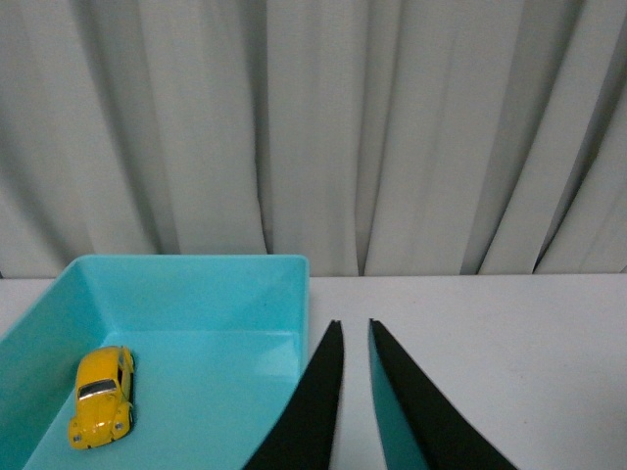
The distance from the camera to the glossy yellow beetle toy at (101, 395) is 33.4 cm.
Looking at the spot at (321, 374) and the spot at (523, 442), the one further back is the spot at (523, 442).
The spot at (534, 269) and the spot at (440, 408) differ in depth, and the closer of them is the spot at (440, 408).
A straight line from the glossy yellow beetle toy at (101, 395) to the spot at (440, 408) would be 35.0 cm long.
